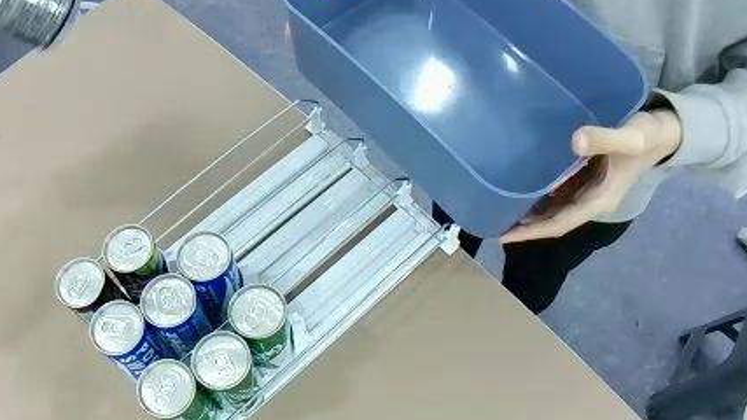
How wide does the green can at pixel (258, 307) measure? Round it. -> ~5cm
